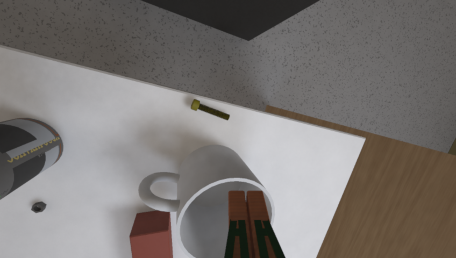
1. For this frame, decide whether the end effector is aligned with the mug at (208, 205) to within 2 in.
No
2. For this frame, decide whether the end effector is aligned with the bolt at (208, 109) to within 0.56 in.
No
3. For this frame, decide whether the end effector is aligned with pixel (206, 163) to within 0.9 in.
No
4. From fingertips to the nut at (37, 209), what's the distance? A rough figure will do. Answer in a sentence.
That's about 9 in.
5. aligned with pixel (214, 117) within 1.7 in?
Yes
6. Fingertips to the block at (151, 235), what's the distance? A rough figure will do. Answer in a sentence.
The fingertips are 6 in from the block at (151, 235).
